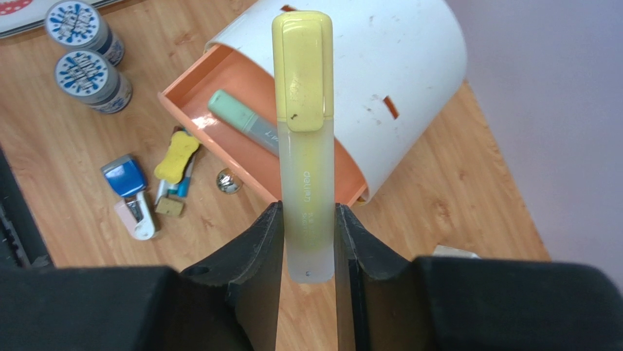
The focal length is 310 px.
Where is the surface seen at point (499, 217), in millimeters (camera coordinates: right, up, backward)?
(332, -75, -540)

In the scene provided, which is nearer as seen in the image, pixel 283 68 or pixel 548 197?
pixel 283 68

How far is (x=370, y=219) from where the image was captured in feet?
1.646

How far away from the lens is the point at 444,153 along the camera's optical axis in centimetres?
53.3

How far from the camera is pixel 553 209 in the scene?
0.502m

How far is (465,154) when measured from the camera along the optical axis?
540 millimetres

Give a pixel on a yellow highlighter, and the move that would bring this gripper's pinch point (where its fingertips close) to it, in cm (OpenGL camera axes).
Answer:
[303,87], offset (-0.1, 5.0, 2.9)

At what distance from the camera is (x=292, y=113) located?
12.3 cm

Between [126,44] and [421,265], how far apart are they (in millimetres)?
553

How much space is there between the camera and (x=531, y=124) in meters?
0.476

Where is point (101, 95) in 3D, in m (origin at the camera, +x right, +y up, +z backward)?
(-0.262, 0.100, -0.396)

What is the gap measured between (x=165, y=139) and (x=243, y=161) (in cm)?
23.3

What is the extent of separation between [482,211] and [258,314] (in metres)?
0.557

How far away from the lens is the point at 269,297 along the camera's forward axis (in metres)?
0.095

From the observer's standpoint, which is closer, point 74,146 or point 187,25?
point 74,146

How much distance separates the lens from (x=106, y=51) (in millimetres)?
421

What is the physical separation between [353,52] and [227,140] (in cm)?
13.5

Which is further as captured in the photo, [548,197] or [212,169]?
[548,197]
